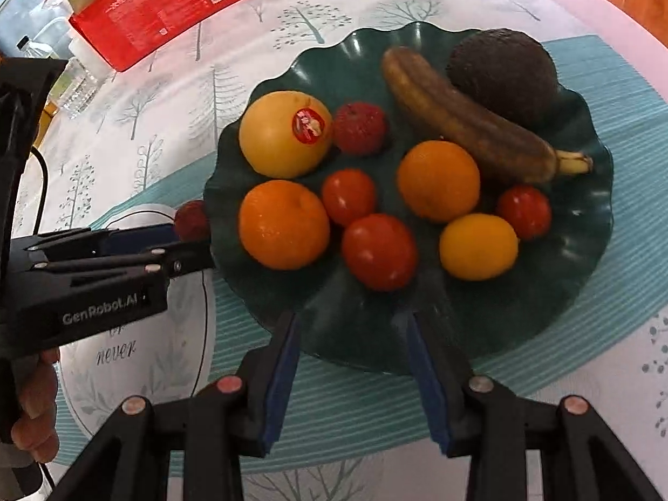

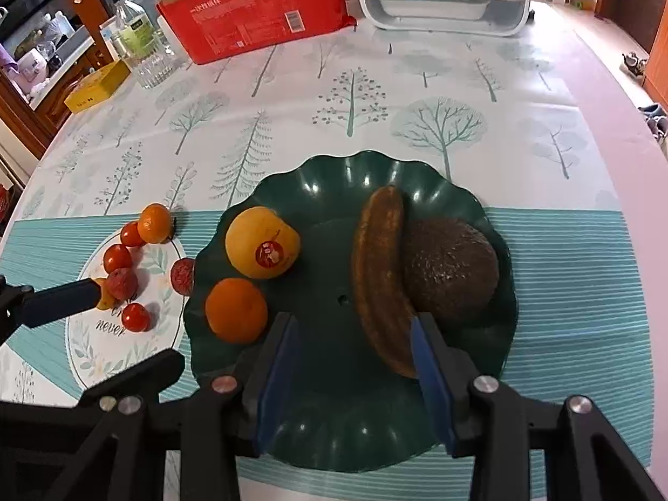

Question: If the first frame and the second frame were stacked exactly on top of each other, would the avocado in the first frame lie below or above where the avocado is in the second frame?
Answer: Above.

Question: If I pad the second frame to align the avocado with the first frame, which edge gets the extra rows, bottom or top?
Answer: Bottom.

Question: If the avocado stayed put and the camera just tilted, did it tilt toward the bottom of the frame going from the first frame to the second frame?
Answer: No.

